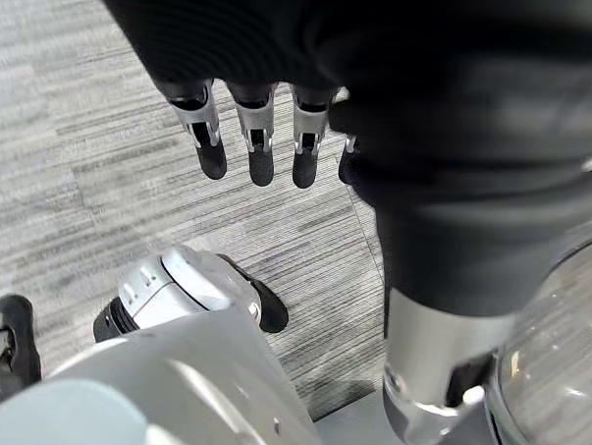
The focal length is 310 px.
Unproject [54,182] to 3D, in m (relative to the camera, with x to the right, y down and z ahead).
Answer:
(-0.366, -0.060, 0.480)

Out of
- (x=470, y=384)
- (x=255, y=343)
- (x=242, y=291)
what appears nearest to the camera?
(x=470, y=384)

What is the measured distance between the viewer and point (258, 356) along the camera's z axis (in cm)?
17.5

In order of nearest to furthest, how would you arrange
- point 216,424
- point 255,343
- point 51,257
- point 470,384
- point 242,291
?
point 470,384 → point 216,424 → point 255,343 → point 242,291 → point 51,257

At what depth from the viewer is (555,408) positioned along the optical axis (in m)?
0.66

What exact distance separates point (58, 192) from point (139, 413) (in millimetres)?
522

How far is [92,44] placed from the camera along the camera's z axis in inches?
20.09

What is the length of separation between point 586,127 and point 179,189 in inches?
21.06

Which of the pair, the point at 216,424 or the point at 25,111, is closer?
the point at 216,424

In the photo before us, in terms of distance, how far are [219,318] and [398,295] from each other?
0.14 m

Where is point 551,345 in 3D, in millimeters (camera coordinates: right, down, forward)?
(578, 278, 667)

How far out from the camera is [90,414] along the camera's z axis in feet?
0.25

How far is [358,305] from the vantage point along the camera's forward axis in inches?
22.65

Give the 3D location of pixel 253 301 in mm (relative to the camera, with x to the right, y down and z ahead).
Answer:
(-42, 78, 302)

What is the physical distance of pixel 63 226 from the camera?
0.48 m

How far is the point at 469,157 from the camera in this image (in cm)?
4.6

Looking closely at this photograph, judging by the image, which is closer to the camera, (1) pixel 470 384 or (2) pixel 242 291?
(1) pixel 470 384

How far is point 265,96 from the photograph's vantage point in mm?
149

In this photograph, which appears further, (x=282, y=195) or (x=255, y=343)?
(x=282, y=195)

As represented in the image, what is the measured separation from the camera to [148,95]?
523 millimetres

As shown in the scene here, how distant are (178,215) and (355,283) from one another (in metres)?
0.34

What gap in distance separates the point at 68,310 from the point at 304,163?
19.48 inches

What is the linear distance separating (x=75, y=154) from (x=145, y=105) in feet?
0.43
